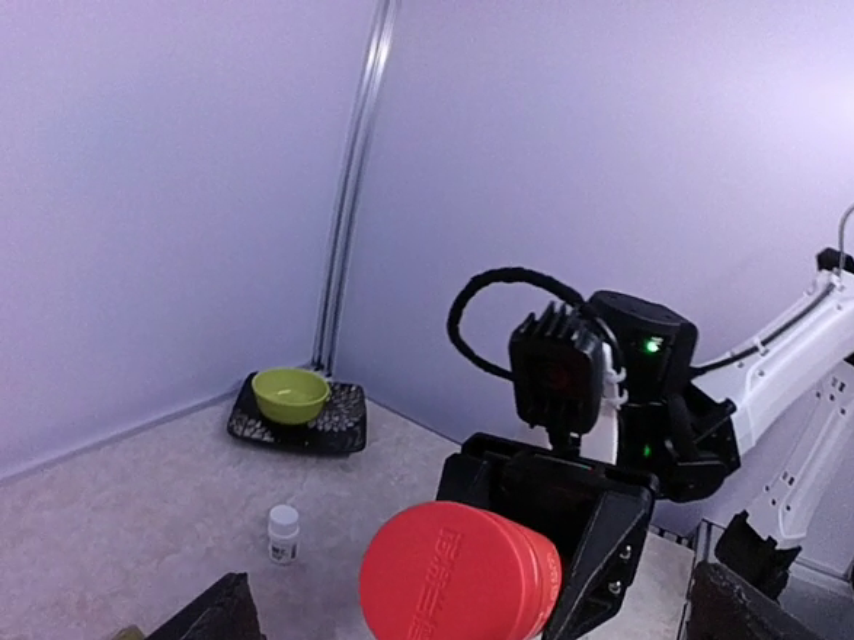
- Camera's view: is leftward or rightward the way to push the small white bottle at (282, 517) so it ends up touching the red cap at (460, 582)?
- Rightward.
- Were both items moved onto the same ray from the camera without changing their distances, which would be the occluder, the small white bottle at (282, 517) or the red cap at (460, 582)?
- The red cap.
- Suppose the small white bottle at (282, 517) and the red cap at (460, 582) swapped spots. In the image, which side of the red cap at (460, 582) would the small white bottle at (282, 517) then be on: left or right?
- Right.
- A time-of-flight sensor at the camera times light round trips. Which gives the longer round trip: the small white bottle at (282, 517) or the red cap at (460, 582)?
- The small white bottle.
